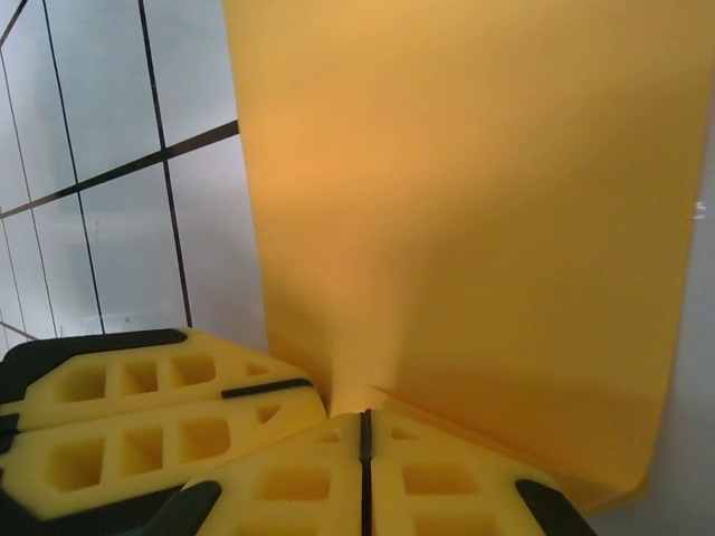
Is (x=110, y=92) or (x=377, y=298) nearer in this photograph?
(x=377, y=298)

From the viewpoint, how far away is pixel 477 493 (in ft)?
0.202

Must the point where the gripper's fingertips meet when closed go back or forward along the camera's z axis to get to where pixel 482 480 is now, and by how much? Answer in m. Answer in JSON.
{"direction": "back", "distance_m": 0.030}

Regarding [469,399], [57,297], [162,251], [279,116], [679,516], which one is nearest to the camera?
[679,516]

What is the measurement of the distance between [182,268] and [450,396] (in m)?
0.111

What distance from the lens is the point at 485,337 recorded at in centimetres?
8.2

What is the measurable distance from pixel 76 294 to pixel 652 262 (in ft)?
0.917

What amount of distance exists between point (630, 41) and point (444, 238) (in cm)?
4.1

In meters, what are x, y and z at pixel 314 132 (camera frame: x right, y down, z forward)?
(-0.010, -0.033, 0.103)

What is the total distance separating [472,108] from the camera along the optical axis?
77 millimetres

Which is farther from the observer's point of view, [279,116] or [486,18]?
[279,116]

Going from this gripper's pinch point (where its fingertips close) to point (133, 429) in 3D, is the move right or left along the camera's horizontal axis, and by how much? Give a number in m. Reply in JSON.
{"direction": "left", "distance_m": 0.049}

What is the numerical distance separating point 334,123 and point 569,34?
0.050 meters

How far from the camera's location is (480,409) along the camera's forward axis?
8.5 cm

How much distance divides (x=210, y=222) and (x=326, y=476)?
97mm

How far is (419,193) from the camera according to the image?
0.087 m

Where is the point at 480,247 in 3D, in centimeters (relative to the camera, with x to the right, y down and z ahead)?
(2.2, -0.5, 8.0)

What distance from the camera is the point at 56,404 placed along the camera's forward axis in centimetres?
9.3

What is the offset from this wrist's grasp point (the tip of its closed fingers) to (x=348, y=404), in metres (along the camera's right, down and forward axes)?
(-0.004, -0.001, 0.018)

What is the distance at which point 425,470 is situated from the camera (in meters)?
0.070

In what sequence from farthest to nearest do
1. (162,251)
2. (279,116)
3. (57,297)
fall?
(57,297) > (162,251) > (279,116)

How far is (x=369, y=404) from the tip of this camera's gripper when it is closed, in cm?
1.3

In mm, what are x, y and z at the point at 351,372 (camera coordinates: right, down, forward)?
(-1, 24, 108)

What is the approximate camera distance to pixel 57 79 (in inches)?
8.49

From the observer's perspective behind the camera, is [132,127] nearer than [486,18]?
No

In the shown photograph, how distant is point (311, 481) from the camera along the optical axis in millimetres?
71

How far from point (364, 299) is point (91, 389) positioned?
0.069 meters
